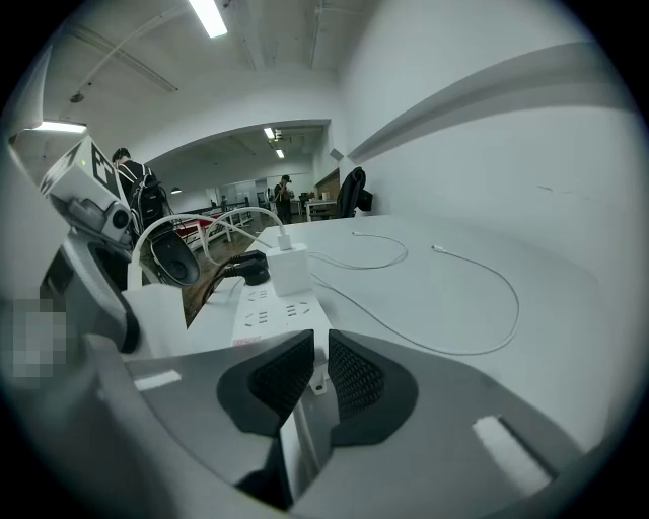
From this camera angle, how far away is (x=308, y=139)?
4.321m

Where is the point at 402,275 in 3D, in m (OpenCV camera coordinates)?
(0.131, 0.033, 0.247)

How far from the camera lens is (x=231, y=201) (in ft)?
15.963

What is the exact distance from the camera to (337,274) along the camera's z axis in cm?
26.9

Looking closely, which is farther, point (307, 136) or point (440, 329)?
point (307, 136)

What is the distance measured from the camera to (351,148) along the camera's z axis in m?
1.871

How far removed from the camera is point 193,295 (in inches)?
60.92

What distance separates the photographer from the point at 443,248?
330mm

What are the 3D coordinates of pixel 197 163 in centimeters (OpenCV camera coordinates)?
(-448.4, -321.3, 383.1)

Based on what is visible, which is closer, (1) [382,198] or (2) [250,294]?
(2) [250,294]

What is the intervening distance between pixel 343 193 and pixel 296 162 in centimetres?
414.6

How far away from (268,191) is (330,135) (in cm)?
345.6

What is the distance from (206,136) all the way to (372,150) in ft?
8.370

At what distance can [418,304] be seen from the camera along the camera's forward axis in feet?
0.579

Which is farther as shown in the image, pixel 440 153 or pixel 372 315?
pixel 440 153

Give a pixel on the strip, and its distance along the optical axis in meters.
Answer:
(273, 310), 0.151 meters

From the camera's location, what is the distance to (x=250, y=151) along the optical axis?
4.327 metres

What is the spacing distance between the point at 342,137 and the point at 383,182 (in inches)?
47.50
